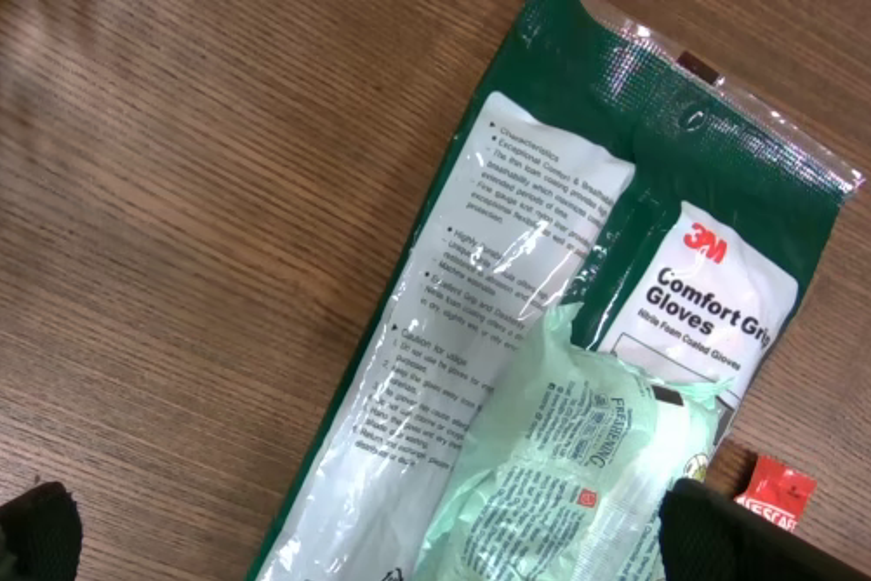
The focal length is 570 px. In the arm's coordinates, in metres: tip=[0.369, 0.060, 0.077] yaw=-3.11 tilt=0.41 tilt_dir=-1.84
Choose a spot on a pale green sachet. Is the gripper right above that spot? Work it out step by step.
Pale green sachet: at (586, 437)
Where the gripper would land: (336, 401)
Offset right in the picture ≈ 0.064 m
Offset up in the picture ≈ -0.001 m
Picture right, in the arm's axes = (cos(yaw), sin(yaw)) = (cos(-3.11), sin(-3.11)) = (-1.000, -0.032)
Picture up, in the arm's axes = (-sin(yaw), cos(yaw)) = (0.032, -1.000)
Move = offset right × picture right + offset up × picture up = 0.064 × (-1.000, -0.032) + (-0.001) × (0.032, -1.000) = (-0.064, -0.001) m
Target = tip + move = (0.369, 0.060) + (-0.064, -0.001) = (0.305, 0.059) m
Length of the move = √((-0.064)² + (-0.001)²) = 0.064 m
Lined up (within 0.02 m)? 0.064 ≥ 0.02, so no
